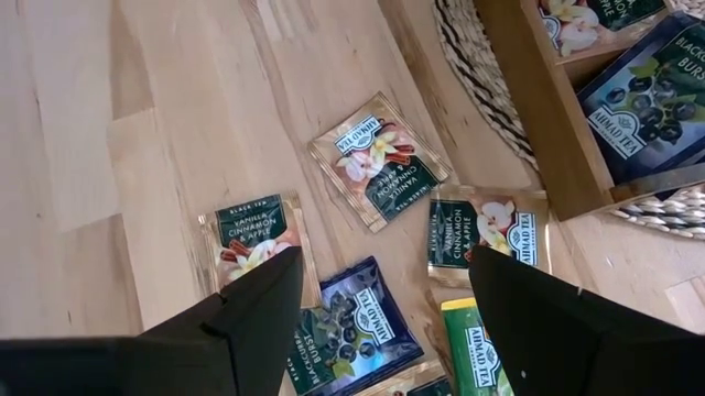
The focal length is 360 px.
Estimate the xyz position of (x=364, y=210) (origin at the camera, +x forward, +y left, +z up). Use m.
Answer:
(0.232, -0.003, -0.008)

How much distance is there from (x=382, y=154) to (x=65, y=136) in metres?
0.227

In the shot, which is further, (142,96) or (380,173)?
(142,96)

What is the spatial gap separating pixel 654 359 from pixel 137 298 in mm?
255

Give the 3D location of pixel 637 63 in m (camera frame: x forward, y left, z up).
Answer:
(0.189, -0.148, 0.072)

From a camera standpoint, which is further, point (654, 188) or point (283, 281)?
point (654, 188)

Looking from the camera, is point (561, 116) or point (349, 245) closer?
point (561, 116)

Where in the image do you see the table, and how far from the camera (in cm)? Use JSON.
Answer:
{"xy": [375, 249], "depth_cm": 22.6}

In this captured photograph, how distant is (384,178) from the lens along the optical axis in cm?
23.4

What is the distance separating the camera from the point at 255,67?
0.261 meters

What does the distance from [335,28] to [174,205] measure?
0.172 meters

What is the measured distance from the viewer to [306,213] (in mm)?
233

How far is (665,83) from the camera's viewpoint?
0.584ft

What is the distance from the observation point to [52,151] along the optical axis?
250 millimetres

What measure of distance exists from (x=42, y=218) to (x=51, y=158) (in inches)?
1.68

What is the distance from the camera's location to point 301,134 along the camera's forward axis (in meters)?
0.247

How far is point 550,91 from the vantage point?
197mm

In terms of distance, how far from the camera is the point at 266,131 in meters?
0.248
